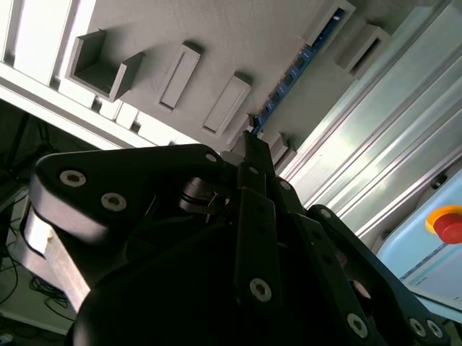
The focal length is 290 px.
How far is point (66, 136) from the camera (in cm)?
120.1
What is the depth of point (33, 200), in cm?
7.2
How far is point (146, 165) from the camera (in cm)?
9.3
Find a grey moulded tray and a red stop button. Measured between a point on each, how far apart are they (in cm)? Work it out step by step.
Grey moulded tray: pixel (110, 82), depth ~ 22.8 cm
Red stop button: pixel (448, 225), depth ~ 26.0 cm
Difference in the image plane ~ 32.1 cm
Depth difference = 26.0 - 22.8 = 3.2 cm
Straight-line distance = sqrt(difference in the image plane**2 + depth difference**2) = sqrt(32.1**2 + 3.2**2) = 32.3 cm
